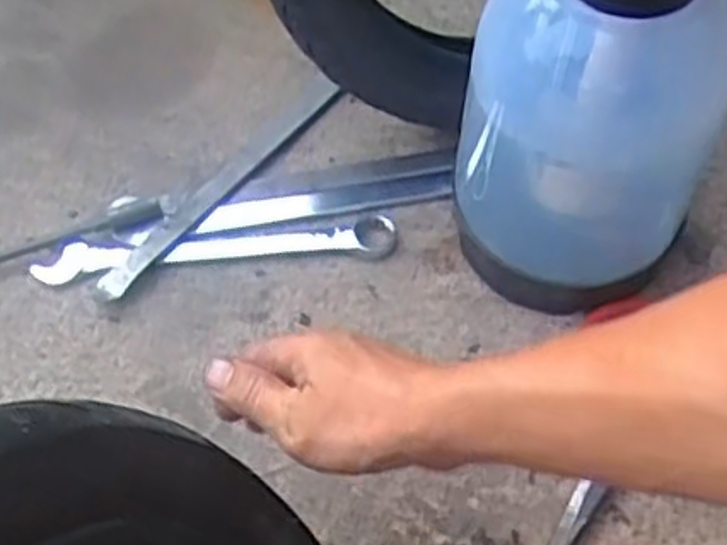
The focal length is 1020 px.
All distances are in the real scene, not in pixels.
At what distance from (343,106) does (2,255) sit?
0.259 metres

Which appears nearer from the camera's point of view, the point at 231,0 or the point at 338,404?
the point at 338,404

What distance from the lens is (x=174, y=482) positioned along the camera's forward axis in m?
0.413

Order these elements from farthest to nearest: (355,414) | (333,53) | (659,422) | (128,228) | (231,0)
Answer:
(231,0) > (128,228) > (333,53) > (355,414) > (659,422)

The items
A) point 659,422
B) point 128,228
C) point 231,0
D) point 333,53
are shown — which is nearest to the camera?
point 659,422

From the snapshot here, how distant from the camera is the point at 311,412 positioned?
0.447 m

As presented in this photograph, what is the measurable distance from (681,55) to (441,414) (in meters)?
0.253

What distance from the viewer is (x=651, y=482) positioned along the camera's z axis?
38.0 cm

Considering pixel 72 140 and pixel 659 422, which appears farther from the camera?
pixel 72 140

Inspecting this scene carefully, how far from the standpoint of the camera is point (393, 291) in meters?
0.671

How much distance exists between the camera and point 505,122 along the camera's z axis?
54.3 centimetres

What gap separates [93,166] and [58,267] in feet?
0.294

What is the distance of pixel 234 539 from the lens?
443 millimetres

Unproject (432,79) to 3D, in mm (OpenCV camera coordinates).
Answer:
(45, -125, 654)

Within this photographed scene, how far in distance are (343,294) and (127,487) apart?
297 mm

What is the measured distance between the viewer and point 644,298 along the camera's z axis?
0.644 metres

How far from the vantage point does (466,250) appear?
67.4cm

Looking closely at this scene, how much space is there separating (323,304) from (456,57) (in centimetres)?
18.3

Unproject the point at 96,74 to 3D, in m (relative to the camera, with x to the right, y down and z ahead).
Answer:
(-0.205, -0.152, 0.770)

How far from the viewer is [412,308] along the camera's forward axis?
2.178 ft

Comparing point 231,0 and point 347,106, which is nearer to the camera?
point 347,106

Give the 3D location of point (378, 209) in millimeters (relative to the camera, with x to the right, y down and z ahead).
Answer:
(10, -43, 694)

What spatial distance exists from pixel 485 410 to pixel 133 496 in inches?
5.58
